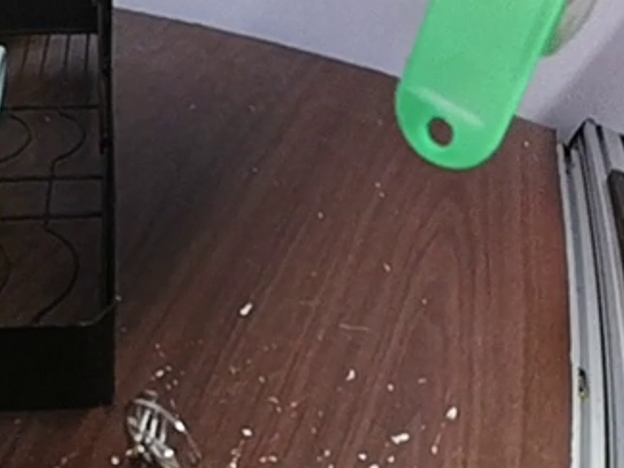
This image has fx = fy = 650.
For this image, determine the depth of the surface at x=392, y=146. (Unit: millimetres) Answer: 499
Need depth of the surface at x=185, y=206 from the camera. (Unit: millimetres) Answer: 389
how far between the surface at x=179, y=175 and the surface at x=277, y=146
(Unit: millimetres) Answer: 83
Tell me the distance from the viewpoint to the surface at x=475, y=323. (Unit: millimetres) Answer: 356
From this vantage point, how far off is the surface at x=179, y=175 (millimetres)? Answer: 414
